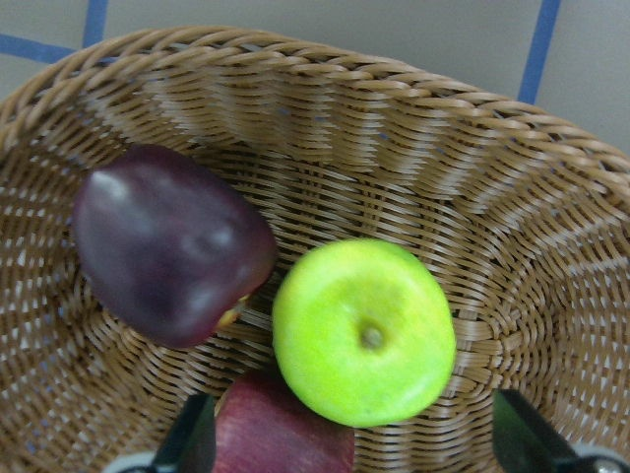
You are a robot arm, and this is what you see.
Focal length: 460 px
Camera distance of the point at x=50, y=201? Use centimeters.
21.7
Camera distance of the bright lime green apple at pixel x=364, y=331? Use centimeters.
19.2
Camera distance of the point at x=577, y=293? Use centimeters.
24.1
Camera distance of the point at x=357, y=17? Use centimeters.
24.2
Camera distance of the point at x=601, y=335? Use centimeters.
23.6
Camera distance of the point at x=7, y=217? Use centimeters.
20.1
